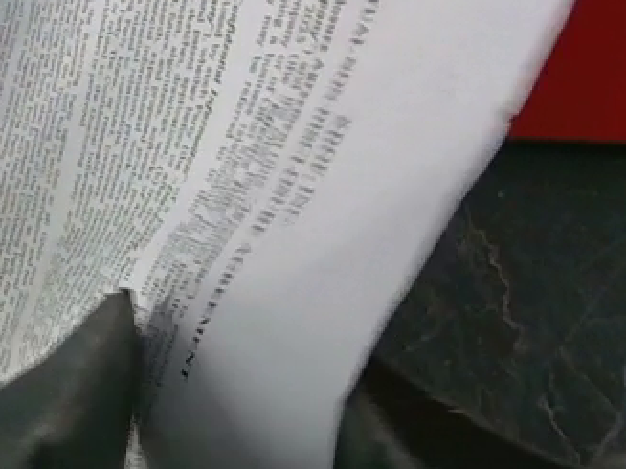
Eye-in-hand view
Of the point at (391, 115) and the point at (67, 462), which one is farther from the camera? the point at (391, 115)
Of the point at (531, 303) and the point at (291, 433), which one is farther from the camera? the point at (531, 303)
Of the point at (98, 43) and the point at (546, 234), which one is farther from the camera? the point at (98, 43)
